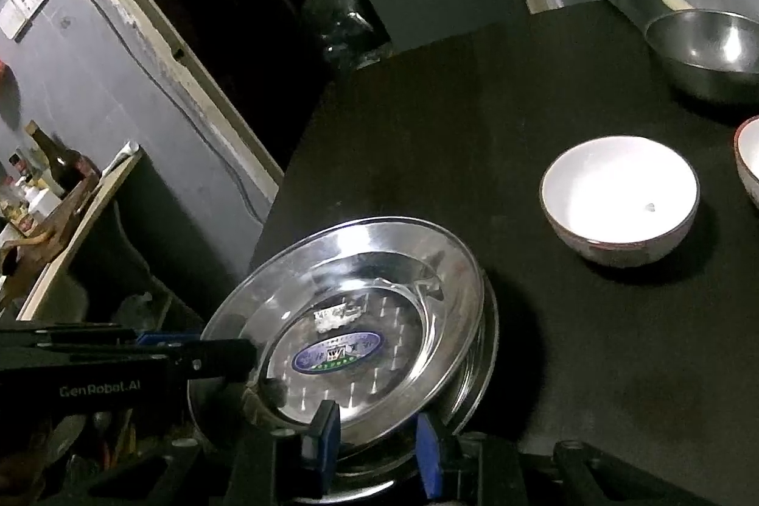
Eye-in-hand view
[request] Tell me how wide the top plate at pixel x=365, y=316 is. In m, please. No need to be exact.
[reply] 0.12
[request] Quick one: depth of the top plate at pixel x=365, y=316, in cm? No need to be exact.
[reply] 21
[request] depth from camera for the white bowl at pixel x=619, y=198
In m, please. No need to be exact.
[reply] 0.22
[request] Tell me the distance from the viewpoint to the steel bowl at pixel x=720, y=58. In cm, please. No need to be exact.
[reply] 23
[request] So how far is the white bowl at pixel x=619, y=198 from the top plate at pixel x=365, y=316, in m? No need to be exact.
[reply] 0.16
